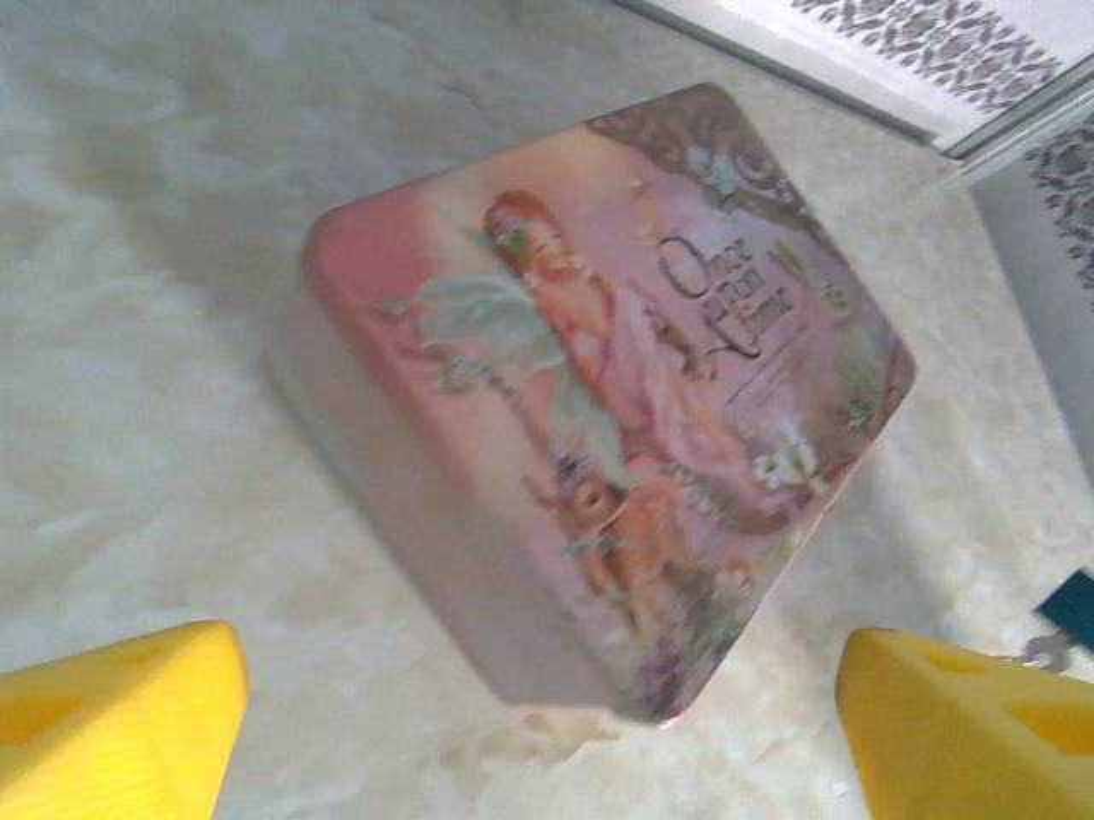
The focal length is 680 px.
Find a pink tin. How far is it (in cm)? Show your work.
Location: (587, 359)
Edges: (455, 172), (758, 604)
Apparent span = √((758 - 455)² + (604 - 172)²) = 528 px
Physical span ≈ 17.4 cm
Depth = focal length · physical span / apparent span = 680 · 17.4 / 528 = 22.4 cm
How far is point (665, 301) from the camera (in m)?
0.252
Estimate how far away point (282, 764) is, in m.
0.212
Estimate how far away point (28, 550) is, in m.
0.197
